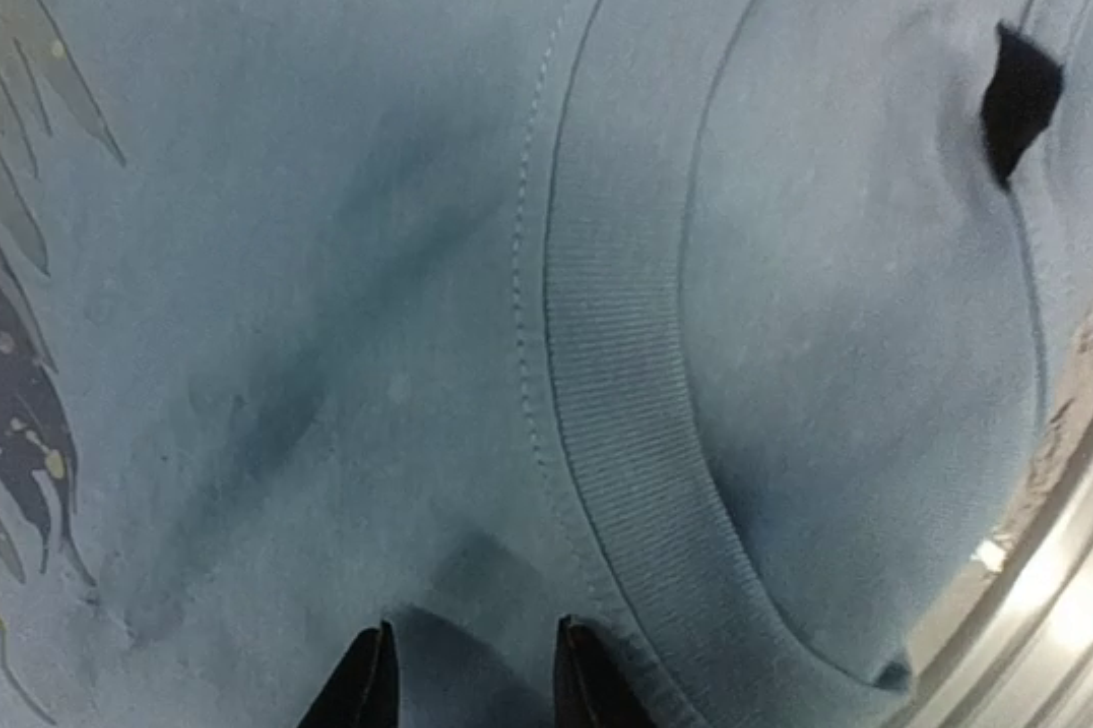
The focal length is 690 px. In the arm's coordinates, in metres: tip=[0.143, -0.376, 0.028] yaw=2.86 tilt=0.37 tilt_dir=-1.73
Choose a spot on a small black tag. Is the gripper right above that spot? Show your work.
Small black tag: pixel (1020, 104)
Going straight down, the gripper lands at: (478, 641)
Gap right in the picture ≈ 0.095 m
Gap up in the picture ≈ 0.085 m
Picture right, in the arm's axes = (cos(yaw), sin(yaw)) = (cos(2.86), sin(2.86)) = (-0.961, 0.278)
Picture up, in the arm's axes = (-sin(yaw), cos(yaw)) = (-0.278, -0.961)
Move = gap right × picture right + gap up × picture up = 0.095 × (-0.961, 0.278) + 0.085 × (-0.278, -0.961) = (-0.115, -0.055) m
New position = tip + move = (0.143, -0.376) + (-0.115, -0.055) = (0.028, -0.431) m
Length of the move = √((-0.115)² + (-0.055)²) = 0.127 m
Lined up (within 0.02 m)? 0.127 ≥ 0.02, so no
